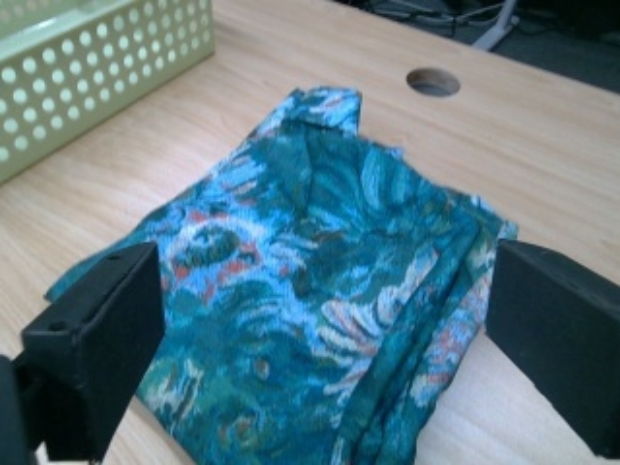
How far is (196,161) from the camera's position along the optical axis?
32.3cm

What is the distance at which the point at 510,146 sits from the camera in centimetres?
35.3

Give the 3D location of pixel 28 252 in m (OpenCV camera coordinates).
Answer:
(-0.185, 0.013, 0.263)

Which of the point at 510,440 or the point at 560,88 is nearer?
the point at 510,440

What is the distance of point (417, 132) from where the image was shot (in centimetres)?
35.9

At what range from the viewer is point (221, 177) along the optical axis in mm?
279

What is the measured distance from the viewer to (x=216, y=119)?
1.170 feet

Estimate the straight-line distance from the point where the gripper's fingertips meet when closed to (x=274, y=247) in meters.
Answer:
0.141

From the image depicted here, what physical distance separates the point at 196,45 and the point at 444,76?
0.796 ft

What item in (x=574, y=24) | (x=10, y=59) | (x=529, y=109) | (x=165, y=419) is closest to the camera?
(x=165, y=419)

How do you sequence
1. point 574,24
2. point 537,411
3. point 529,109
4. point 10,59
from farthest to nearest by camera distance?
point 574,24
point 529,109
point 10,59
point 537,411

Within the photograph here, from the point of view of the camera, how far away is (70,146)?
32.6 centimetres

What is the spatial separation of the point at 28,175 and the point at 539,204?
1.247 ft

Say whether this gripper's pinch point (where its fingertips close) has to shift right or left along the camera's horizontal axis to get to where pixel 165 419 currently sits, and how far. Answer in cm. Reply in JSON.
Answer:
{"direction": "left", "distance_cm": 7.0}

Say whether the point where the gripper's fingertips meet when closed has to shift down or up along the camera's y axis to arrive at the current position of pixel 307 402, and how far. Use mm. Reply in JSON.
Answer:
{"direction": "down", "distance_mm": 74}

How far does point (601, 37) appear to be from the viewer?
6.203ft

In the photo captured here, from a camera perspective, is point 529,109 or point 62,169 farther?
point 529,109

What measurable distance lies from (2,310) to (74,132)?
15.4 centimetres

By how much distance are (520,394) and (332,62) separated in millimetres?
332

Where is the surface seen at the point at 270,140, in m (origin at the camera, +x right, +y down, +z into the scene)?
(-0.029, -0.066, 0.299)

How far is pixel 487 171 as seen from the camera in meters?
0.333

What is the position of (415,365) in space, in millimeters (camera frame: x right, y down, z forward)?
(50, 64, 205)

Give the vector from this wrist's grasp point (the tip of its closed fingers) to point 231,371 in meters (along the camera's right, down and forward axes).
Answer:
(-0.040, 0.061, 0.092)

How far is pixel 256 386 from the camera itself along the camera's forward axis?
201 millimetres

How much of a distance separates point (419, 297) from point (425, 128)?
197mm

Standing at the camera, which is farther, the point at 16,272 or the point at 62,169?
the point at 62,169

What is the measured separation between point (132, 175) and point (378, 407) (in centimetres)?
23.8
